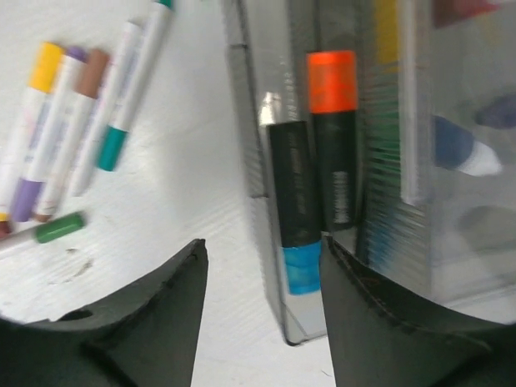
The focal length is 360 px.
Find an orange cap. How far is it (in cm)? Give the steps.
Position in the image: (331, 64)
Edge pixels: (331, 52), (334, 112)
Size in the image = √((334 − 331)² + (112 − 52)²) = 60 px
Real size ≈ 3.2 cm
Distance = focal length × real size / size in the image = 360 × 3.2 / 60 = 19.2 cm
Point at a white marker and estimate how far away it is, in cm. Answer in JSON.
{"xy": [51, 50], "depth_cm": 22.4}
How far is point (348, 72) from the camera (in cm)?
19.9
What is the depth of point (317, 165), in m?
0.214
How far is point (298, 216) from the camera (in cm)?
21.2
